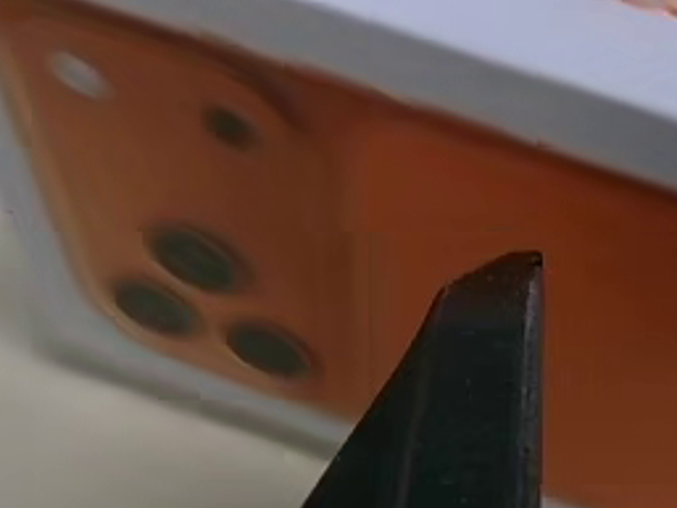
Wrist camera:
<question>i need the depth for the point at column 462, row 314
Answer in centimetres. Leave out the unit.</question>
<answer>8.3</answer>
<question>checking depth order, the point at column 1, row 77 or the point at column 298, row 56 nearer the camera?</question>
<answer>point at column 298, row 56</answer>
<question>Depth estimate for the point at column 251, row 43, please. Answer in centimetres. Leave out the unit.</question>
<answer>11.7</answer>
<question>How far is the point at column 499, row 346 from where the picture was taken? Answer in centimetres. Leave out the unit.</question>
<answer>7.6</answer>
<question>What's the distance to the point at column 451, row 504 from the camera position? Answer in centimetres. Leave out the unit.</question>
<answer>6.3</answer>
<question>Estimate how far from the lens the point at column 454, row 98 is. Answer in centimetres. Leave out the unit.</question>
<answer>10.9</answer>
